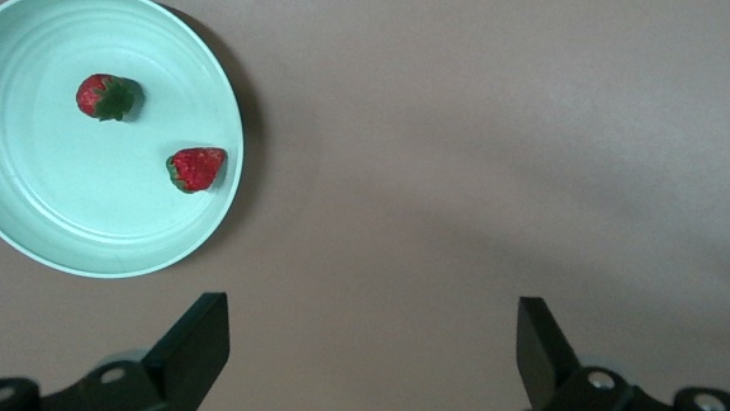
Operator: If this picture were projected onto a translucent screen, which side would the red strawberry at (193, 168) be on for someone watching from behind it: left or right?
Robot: right
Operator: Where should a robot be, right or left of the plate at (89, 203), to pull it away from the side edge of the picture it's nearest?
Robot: right
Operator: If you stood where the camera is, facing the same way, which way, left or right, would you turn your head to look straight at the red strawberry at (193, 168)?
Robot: left
